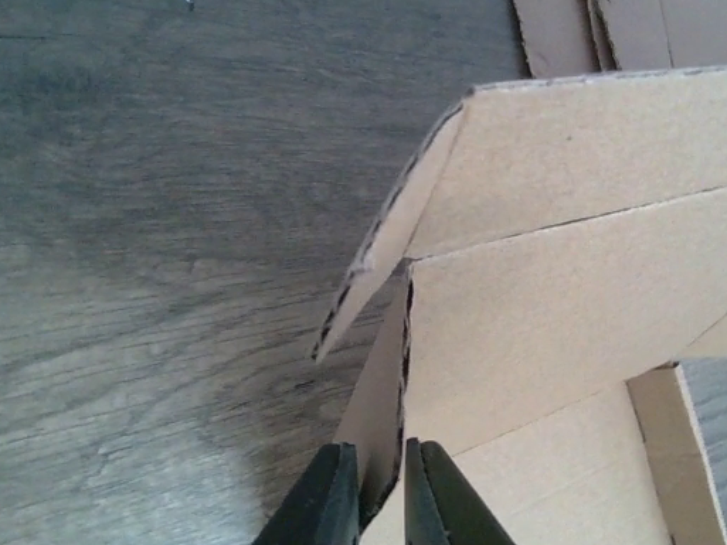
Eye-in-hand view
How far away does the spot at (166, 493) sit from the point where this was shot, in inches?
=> 7.7 inches.
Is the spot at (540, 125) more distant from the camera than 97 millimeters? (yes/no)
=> No.
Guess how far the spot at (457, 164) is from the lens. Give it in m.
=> 0.075 meters.
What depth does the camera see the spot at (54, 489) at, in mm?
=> 184 millimeters.
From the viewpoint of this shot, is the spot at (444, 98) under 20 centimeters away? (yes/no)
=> No.
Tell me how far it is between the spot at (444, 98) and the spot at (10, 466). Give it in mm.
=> 230 millimeters.
